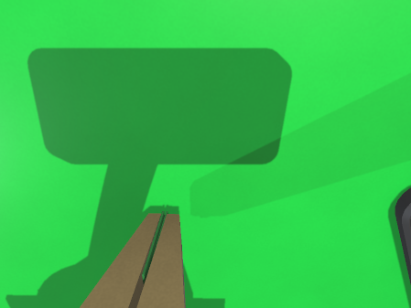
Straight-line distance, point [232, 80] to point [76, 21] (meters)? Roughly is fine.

approx 0.04 m

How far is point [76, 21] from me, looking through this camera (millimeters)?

The depth is 83 mm.

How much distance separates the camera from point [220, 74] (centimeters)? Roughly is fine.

About 9 cm.

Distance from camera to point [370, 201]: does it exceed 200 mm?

No.

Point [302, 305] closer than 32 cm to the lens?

Yes.

